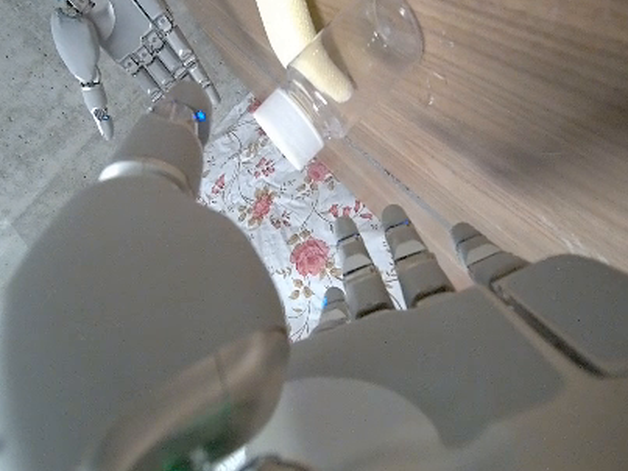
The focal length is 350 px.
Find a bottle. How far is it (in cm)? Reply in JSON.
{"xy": [345, 72], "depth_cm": 16.6}
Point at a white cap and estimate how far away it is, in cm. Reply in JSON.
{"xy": [282, 119], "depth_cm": 17.1}
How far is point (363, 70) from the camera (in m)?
0.168
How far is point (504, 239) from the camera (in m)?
0.256
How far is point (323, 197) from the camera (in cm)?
75.5
